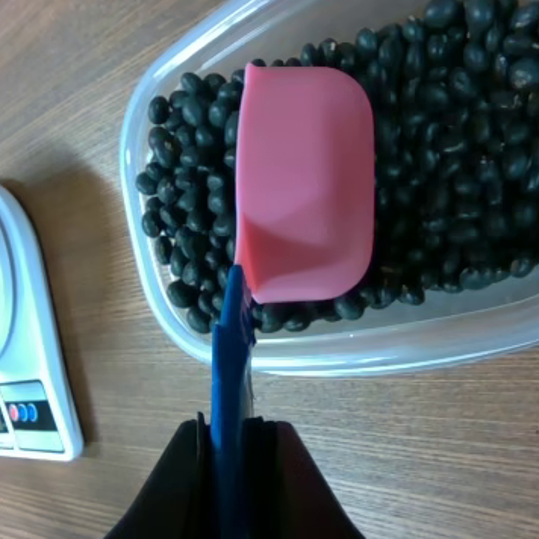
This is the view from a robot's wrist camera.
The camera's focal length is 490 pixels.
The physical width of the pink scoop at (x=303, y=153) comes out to 3.8 centimetres.
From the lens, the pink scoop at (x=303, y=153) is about 12.9 centimetres away.
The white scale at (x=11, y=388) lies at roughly 36.4 centimetres from the camera.
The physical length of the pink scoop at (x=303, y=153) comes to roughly 6.5 centimetres.
